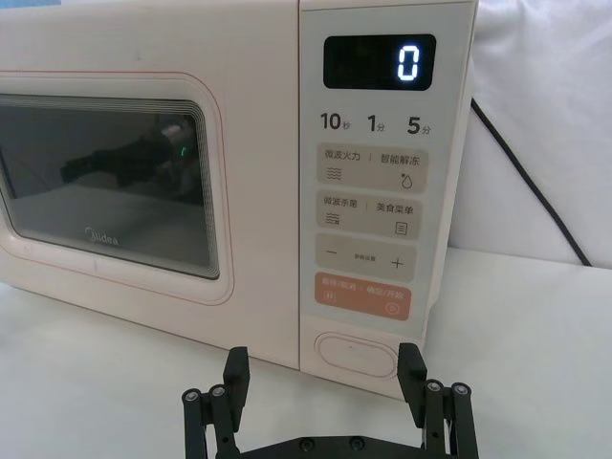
(1) Is the camera closer to the surface at (290,243) than to the surface at (548,63)? (Y/N)
Solution: Y
(2) Let me know the depth of the button at (359,353). (in mm) Reply in plain English.
Solution: Looks like 251 millimeters.
